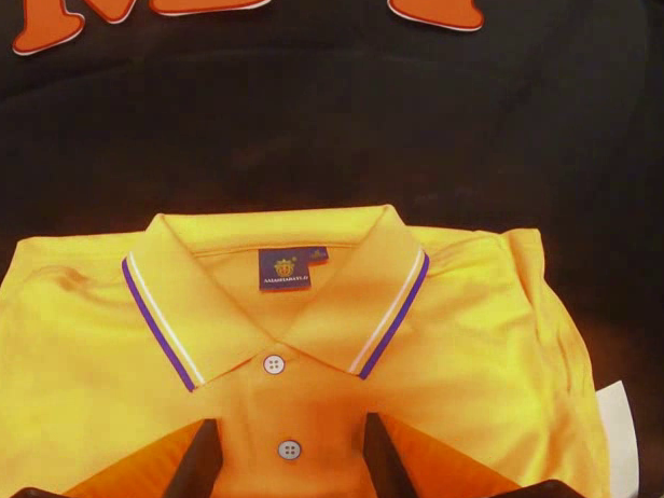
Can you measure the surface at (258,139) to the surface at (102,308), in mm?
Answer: 423 mm
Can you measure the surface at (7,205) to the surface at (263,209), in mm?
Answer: 543 mm
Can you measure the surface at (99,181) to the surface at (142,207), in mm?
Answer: 101 mm
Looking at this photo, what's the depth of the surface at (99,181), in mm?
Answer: 512 mm
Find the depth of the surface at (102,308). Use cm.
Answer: 17 cm
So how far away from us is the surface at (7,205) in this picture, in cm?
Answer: 48 cm
